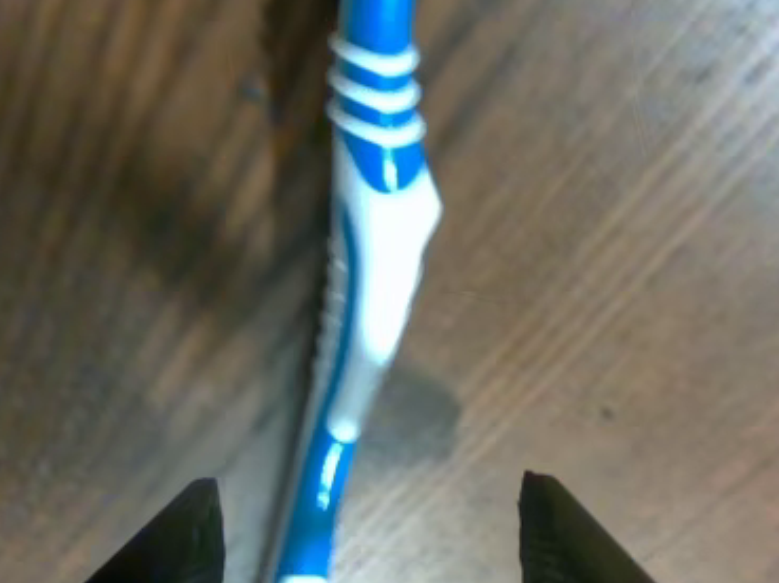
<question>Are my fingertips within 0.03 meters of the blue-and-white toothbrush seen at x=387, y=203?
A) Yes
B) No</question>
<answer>B</answer>
